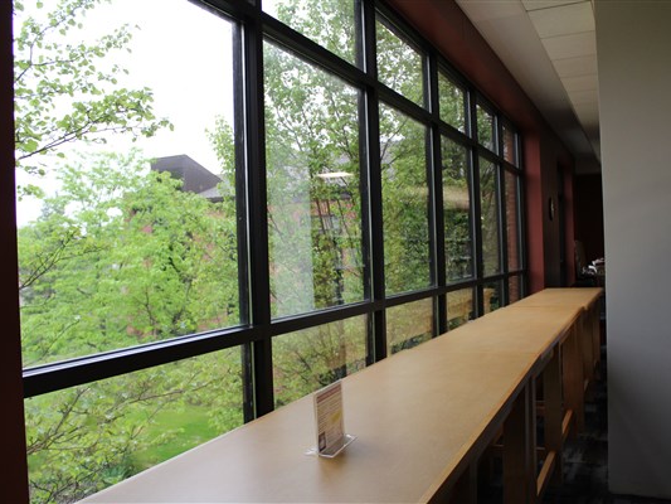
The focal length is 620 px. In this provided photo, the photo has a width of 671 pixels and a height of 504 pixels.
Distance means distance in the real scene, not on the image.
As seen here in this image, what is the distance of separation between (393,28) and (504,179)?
3797 millimetres

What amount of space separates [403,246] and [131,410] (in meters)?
2.73

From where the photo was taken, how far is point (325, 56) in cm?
327

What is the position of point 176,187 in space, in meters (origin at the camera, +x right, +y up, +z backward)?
(-0.59, 0.24, -2.30)

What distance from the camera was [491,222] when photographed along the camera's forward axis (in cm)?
724

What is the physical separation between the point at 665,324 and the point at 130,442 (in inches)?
94.2

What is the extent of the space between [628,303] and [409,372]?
1.38 m

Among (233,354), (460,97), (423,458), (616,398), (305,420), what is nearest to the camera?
(423,458)

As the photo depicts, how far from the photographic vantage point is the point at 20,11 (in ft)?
5.67

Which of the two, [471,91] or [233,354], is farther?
[471,91]

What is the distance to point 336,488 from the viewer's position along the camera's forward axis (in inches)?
45.9

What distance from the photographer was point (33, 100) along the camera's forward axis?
177 centimetres

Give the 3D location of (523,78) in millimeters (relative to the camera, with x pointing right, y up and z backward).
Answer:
(2081, 1921, -6909)

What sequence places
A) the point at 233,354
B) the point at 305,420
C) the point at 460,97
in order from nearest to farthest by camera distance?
1. the point at 305,420
2. the point at 233,354
3. the point at 460,97

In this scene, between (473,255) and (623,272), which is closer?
(623,272)

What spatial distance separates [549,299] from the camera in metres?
4.88

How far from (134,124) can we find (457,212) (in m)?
4.07

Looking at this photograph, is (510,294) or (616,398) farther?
(510,294)

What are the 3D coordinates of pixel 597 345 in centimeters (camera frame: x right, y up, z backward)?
(234, -84, -556)

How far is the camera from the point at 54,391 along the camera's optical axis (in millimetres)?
1745

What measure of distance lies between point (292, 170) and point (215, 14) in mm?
825

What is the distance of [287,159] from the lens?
304 cm

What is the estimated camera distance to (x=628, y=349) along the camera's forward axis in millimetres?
2995
